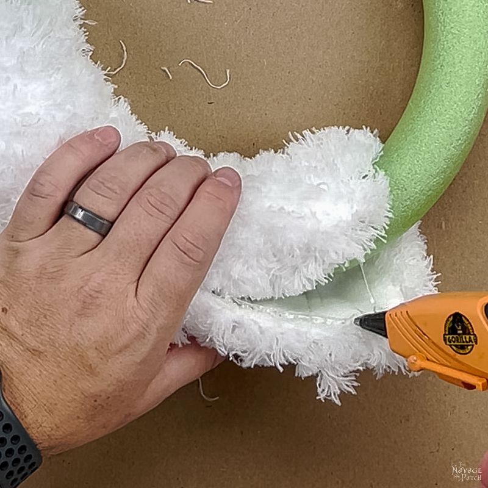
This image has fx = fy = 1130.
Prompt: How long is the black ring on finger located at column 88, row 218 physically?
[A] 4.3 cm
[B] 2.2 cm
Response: B

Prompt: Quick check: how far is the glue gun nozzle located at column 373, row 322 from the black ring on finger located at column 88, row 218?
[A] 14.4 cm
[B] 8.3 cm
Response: A

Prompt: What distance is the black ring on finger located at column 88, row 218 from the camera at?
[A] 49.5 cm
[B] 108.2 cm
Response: A

